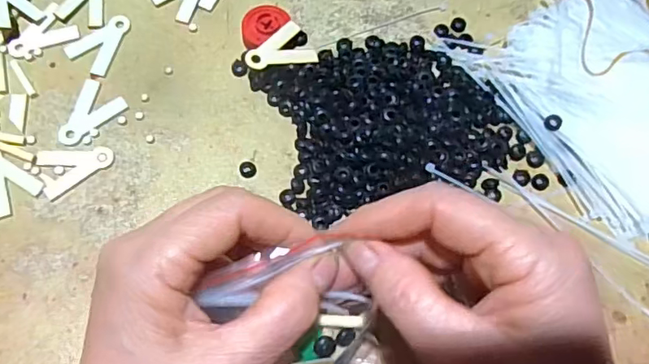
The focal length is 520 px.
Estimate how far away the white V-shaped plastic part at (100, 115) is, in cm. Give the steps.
Edge pixels: (98, 81), (64, 145)
Real size: about 4.5 cm
Size in pixels = sqrt((98 - 64)^2 + (145 - 81)^2) = 72 px
Depth = focal length * real size / size in pixels = 520 * 4.5 / 72 = 32.5 cm
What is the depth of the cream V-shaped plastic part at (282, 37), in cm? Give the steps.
Edge pixels: (247, 66), (300, 28)
Real size: about 4.1 cm
Size in pixels = sqrt((300 - 247)^2 + (66 - 28)^2) = 65 px
Depth = focal length * real size / size in pixels = 520 * 4.1 / 65 = 32.8 cm
